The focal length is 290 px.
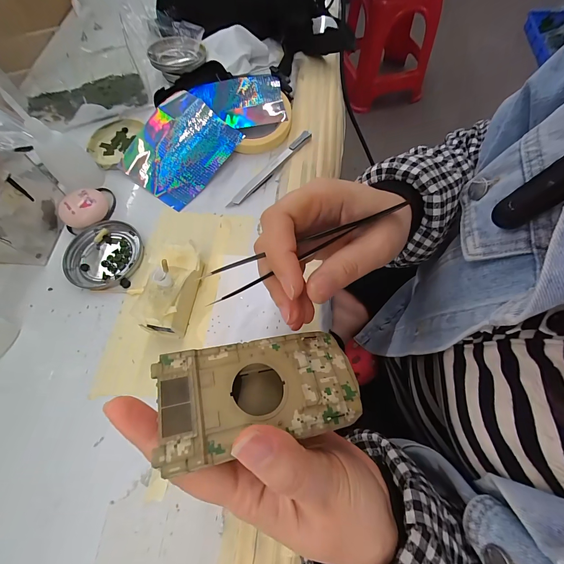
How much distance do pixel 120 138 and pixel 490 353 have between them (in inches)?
18.37

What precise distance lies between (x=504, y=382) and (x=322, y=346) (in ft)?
0.381

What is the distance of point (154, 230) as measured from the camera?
12.51 inches

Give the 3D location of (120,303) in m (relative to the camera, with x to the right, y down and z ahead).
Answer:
(-0.160, 0.022, 0.282)

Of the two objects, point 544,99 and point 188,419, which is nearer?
point 188,419

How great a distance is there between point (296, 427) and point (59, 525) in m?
0.228

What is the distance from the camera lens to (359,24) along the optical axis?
1.333 m

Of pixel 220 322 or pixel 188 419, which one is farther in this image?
pixel 220 322

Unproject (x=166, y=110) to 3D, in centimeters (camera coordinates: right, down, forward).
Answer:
(-14.0, -20.9, 34.7)

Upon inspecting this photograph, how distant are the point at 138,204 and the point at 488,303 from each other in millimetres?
357

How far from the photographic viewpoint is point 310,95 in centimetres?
38.3

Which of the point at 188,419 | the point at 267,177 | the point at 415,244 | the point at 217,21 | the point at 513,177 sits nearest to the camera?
the point at 188,419

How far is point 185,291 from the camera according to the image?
25.5 cm

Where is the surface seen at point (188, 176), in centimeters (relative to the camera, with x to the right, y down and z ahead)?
(-11.3, -12.7, 34.3)

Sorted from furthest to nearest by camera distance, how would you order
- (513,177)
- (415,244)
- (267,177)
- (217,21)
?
(217,21) → (267,177) → (415,244) → (513,177)

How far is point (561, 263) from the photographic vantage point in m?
0.133

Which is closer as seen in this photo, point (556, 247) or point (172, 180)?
point (556, 247)

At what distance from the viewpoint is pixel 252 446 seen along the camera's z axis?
0.358 ft

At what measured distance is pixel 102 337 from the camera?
27.1cm

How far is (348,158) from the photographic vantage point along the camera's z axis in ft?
4.752

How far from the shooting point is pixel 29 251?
11.88 inches

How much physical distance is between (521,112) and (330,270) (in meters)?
0.208
